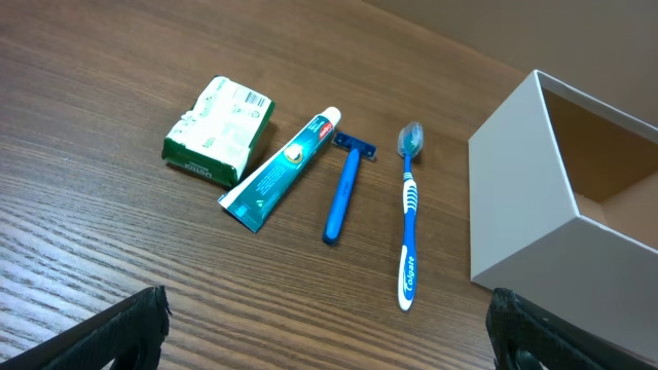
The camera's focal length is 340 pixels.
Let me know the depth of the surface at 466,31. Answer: 55.2 cm
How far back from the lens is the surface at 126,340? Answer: 7.7 cm
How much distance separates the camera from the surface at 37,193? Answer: 20.4 cm
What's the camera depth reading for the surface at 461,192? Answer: 33.3 cm
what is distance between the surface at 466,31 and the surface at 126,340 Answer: 62.2 cm
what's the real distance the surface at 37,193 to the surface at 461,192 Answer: 33.8 cm
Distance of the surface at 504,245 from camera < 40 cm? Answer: Yes
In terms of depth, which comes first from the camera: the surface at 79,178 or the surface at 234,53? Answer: The surface at 79,178
